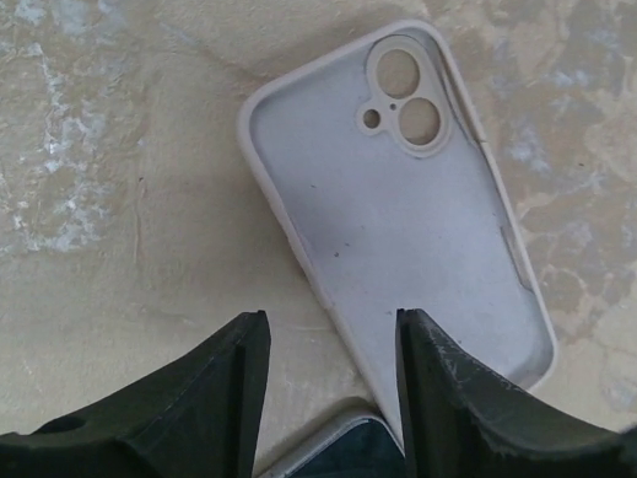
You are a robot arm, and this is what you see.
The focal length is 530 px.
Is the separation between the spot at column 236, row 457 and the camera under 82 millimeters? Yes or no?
No.

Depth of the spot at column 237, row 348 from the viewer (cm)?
11.2 centimeters.

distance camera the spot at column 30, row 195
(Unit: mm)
151 millimeters.

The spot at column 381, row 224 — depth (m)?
0.183 meters.

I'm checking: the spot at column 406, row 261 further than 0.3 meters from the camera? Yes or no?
No.

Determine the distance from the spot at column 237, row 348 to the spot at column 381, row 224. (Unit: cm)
8.5 centimeters.

